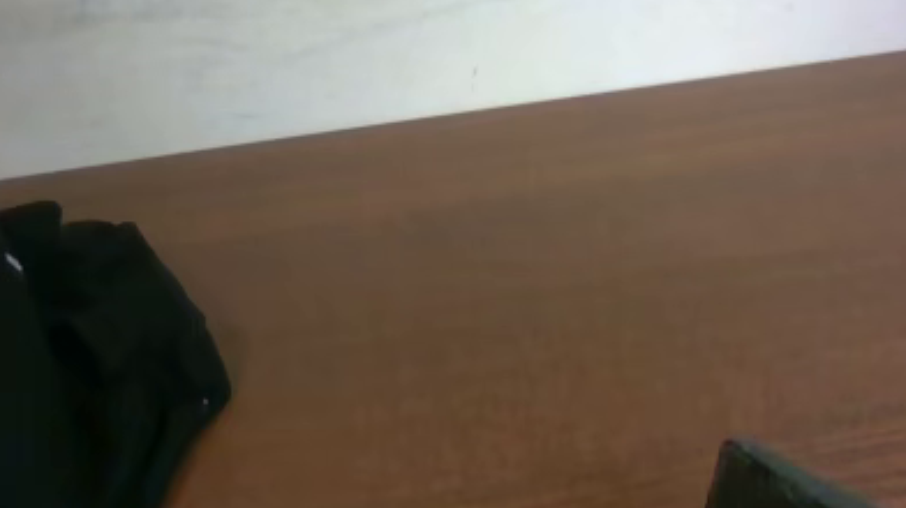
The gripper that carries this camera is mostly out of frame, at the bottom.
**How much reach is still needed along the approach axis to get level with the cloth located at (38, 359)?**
0.186 m from the fingertips.

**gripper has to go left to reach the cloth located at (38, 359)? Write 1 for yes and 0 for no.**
1

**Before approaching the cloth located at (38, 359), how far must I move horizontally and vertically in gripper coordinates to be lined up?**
It's 0.132 m to the left and 0.120 m down in the gripper's frame.

